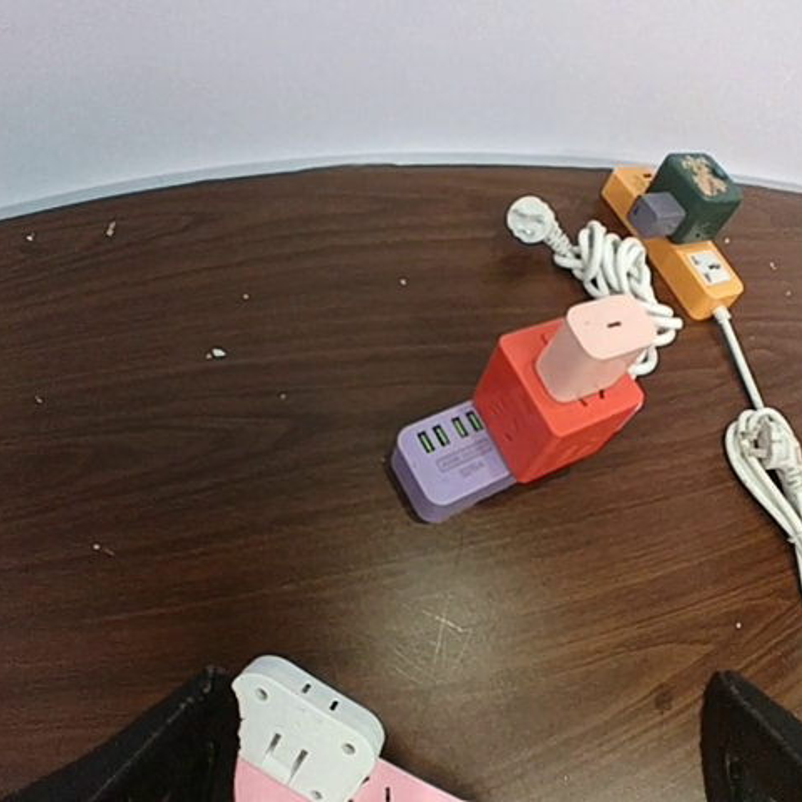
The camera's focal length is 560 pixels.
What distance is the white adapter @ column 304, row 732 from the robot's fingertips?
0.137 metres
